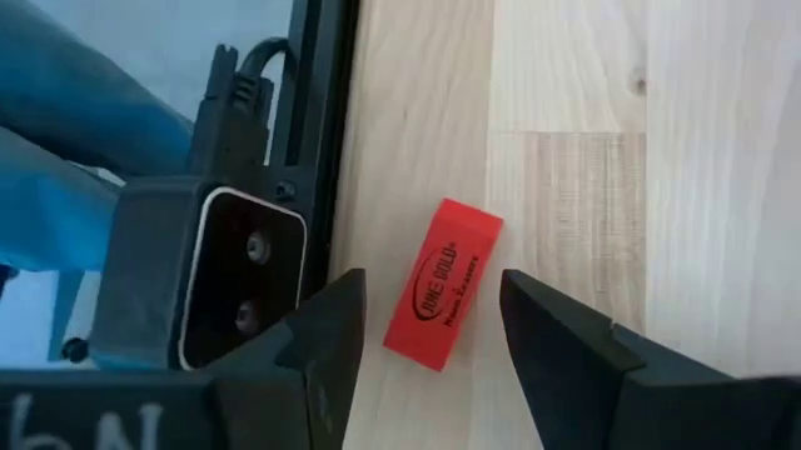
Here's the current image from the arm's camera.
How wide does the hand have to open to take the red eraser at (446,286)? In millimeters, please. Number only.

20

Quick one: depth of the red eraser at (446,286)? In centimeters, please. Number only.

12.6

